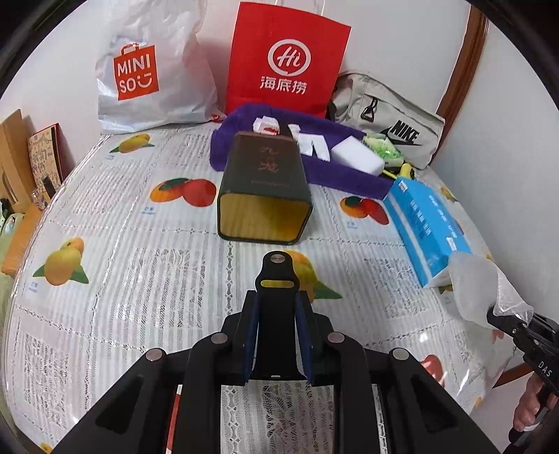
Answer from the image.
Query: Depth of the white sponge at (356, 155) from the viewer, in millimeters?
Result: 309 millimeters
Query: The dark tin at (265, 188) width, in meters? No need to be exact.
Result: 0.08 meters
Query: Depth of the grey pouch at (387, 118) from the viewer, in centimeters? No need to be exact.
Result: 39 centimeters
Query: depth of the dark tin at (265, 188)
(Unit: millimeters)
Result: 171 millimeters
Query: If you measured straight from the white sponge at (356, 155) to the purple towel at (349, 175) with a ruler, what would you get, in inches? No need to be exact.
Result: 2 inches
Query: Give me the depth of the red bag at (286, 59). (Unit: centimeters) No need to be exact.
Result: 31 centimeters
